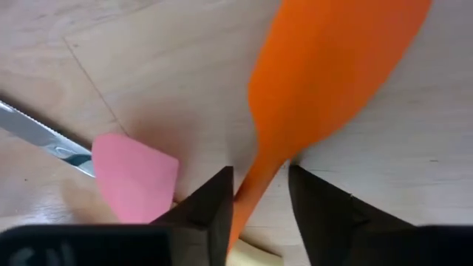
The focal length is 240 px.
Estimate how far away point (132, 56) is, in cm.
7.8
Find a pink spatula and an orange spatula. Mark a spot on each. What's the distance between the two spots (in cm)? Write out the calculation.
Pink spatula: pixel (135, 177), depth ≈ 10.2 cm
Orange spatula: pixel (326, 70), depth ≈ 6.8 cm
Difference in the image plane ≈ 7.9 cm
Depth difference = 10.2 − 6.8 = 3.4 cm
Total distance = √(difference in the image plane² + depth difference²) = √(7.9² + 3.4²) = 8.6 cm
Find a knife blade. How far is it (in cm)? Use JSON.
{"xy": [40, 133], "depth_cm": 11.0}
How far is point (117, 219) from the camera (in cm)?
15.2
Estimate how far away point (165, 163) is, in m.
0.101
